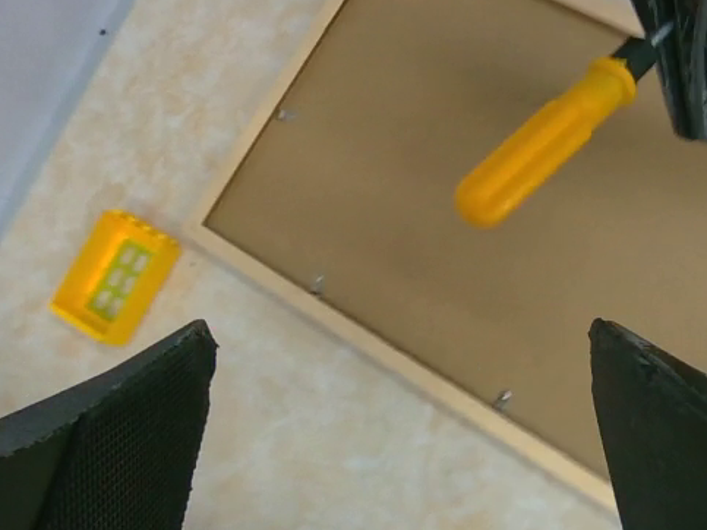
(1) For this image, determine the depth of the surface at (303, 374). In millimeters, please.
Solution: About 518mm.
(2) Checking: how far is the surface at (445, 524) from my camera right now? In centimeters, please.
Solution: About 47.0cm.
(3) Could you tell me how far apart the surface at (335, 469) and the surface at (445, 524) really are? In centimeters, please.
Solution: About 9.4cm.
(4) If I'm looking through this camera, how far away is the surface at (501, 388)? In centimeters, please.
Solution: About 46.7cm.
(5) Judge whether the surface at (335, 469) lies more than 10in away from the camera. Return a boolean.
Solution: True
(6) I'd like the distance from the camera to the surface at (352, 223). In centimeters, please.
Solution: About 52.6cm.
